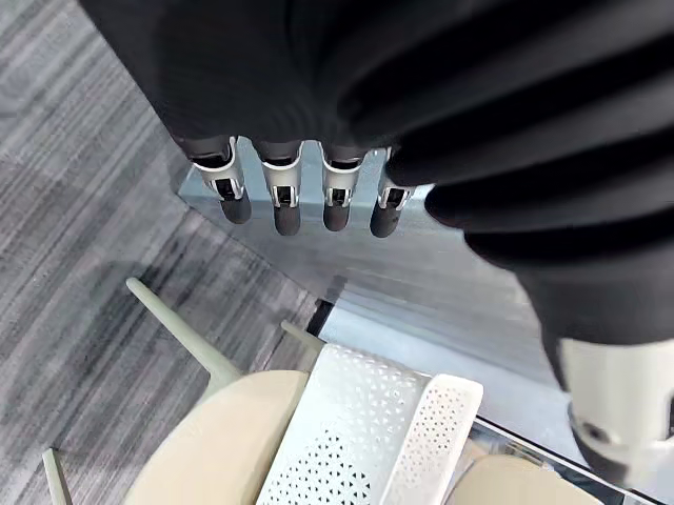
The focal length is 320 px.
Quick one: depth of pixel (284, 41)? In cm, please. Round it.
6

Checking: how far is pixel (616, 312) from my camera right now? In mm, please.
73

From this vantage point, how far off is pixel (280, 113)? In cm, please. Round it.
8

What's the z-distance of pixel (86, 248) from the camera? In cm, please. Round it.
56

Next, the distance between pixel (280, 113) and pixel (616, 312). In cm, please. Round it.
9

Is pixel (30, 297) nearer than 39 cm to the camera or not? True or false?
false

